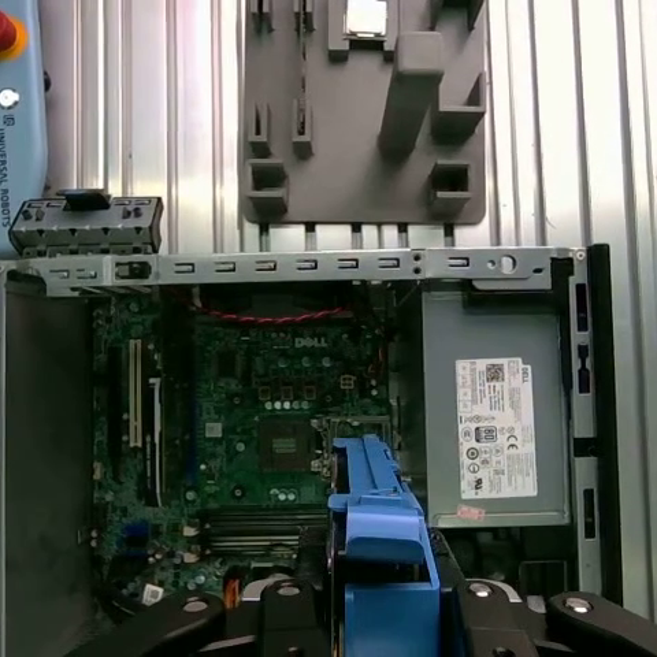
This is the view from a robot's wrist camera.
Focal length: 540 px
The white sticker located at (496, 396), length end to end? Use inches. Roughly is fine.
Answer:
3 inches
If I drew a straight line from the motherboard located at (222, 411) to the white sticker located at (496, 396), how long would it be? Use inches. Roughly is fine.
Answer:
9 inches
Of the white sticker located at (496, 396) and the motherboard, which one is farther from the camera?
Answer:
The motherboard
